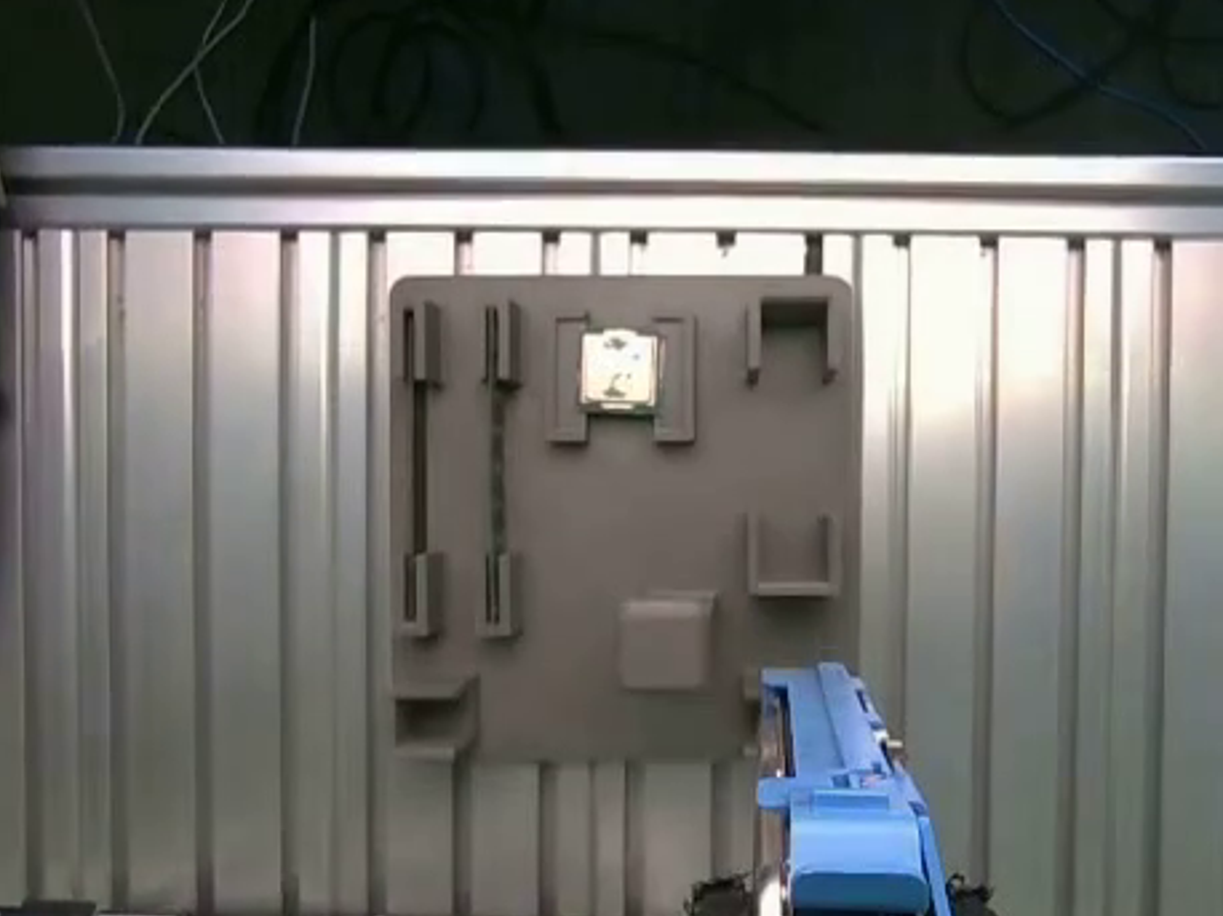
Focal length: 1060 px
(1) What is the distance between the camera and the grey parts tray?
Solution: 47.0 centimetres.
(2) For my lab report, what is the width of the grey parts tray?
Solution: 20.6 centimetres.
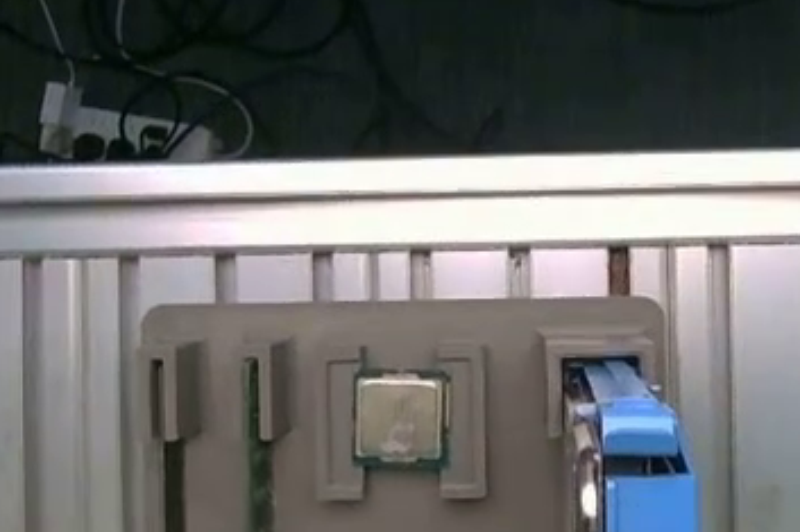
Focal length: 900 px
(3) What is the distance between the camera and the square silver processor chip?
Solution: 33.8 centimetres.
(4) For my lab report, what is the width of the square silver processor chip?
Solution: 3.4 centimetres.
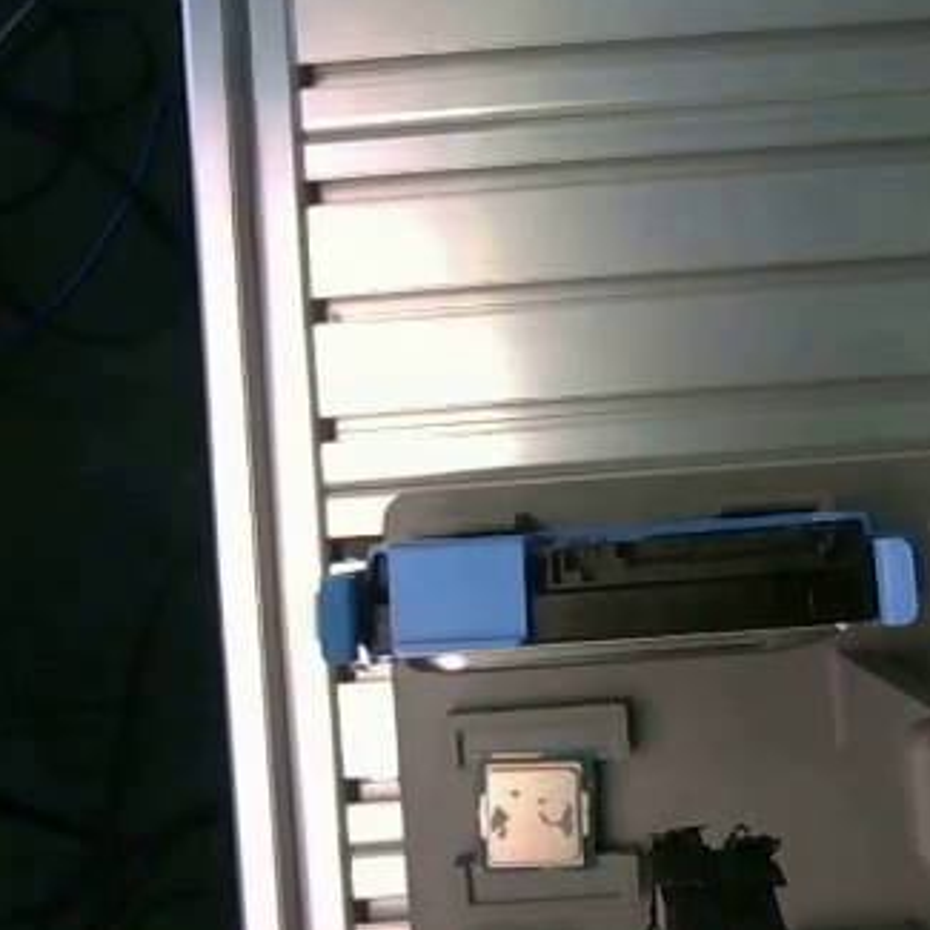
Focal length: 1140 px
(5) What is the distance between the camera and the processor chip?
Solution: 35.0 centimetres.
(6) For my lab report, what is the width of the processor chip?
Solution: 3.3 centimetres.
